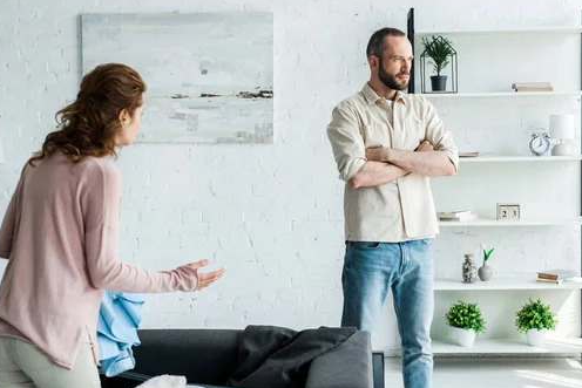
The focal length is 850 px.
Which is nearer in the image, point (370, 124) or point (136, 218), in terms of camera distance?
point (370, 124)

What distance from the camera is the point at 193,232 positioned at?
5157 millimetres

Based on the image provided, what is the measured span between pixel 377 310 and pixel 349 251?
0.26 meters

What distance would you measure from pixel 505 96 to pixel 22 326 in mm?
3654

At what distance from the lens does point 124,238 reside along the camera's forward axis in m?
5.19

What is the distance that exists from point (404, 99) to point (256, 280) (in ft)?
6.63

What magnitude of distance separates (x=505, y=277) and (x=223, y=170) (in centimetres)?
181

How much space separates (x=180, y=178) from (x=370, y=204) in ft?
6.72

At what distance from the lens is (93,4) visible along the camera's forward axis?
5095 mm

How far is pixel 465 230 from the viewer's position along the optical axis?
201 inches

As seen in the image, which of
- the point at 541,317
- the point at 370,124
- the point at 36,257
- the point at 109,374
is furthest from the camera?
the point at 541,317

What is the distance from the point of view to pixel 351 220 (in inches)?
133

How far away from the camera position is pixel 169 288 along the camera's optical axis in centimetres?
214

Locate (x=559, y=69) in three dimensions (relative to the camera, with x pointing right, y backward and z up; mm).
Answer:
(1586, -5014, 736)

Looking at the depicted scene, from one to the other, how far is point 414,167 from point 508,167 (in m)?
1.86

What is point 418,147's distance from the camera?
3479 millimetres

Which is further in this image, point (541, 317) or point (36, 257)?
point (541, 317)

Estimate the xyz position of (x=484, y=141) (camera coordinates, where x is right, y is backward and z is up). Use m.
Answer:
(1.15, -5.06, 0.31)

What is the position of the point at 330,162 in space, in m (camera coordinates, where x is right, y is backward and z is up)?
(0.24, -5.10, 0.19)

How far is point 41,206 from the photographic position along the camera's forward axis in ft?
6.42

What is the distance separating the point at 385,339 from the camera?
203 inches

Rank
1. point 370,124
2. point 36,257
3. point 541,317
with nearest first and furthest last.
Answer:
1. point 36,257
2. point 370,124
3. point 541,317

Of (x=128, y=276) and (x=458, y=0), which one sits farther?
(x=458, y=0)
